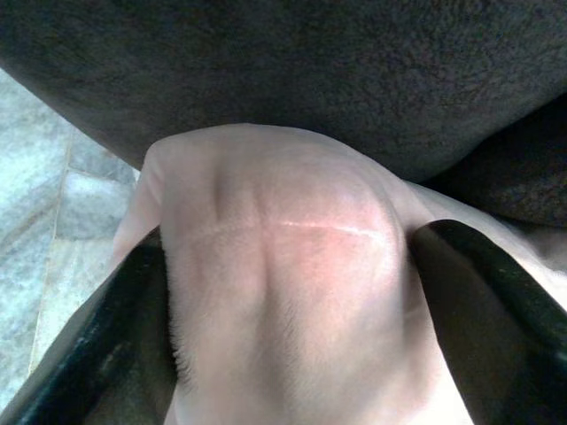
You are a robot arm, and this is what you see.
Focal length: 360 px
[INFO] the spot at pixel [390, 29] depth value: 3.2 inches
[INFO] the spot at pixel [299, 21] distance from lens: 3.1 inches
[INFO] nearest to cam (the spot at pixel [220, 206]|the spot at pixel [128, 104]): The spot at pixel [220, 206]
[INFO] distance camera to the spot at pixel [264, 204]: 2.7 inches
